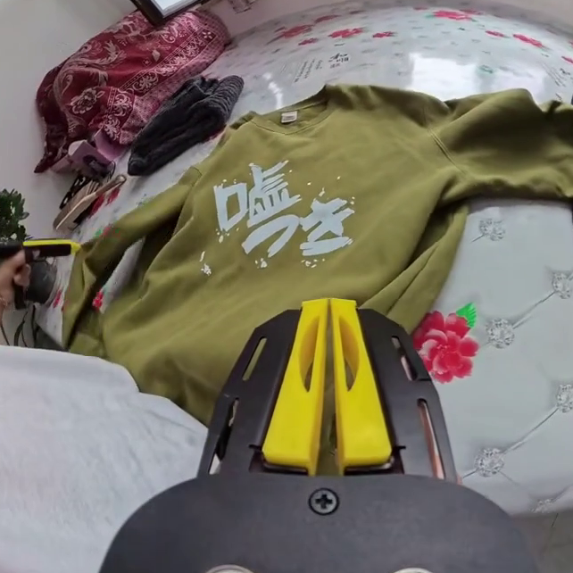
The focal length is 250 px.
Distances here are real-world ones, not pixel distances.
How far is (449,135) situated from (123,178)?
47.44 inches

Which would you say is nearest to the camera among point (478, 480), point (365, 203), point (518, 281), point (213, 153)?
point (478, 480)

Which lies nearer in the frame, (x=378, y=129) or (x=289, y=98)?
(x=378, y=129)

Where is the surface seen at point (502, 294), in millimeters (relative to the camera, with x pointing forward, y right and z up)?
(251, 280, -5)

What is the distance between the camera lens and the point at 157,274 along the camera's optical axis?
0.509 metres

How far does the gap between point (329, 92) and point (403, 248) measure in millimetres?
486

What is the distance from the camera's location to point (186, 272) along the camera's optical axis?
1.558ft

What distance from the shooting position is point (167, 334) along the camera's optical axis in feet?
1.405

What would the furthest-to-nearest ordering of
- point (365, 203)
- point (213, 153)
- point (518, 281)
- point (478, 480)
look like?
1. point (213, 153)
2. point (365, 203)
3. point (518, 281)
4. point (478, 480)

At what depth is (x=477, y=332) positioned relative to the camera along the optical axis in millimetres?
249

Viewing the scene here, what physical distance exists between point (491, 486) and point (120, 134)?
1833 mm

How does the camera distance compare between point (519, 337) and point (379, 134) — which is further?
point (379, 134)

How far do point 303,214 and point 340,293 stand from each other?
159mm

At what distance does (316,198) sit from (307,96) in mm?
440

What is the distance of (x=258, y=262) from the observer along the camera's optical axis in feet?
1.347

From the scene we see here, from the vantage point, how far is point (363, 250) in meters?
0.341

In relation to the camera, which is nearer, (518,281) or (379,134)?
(518,281)

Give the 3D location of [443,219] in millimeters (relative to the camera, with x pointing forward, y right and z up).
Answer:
(311, 223, 101)

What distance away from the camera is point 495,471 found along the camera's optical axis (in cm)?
17.2

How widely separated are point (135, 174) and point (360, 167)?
0.847m

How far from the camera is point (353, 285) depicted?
1.067 feet

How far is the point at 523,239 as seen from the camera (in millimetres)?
259

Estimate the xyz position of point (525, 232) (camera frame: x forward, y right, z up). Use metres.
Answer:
(0.261, 0.350, 0.090)
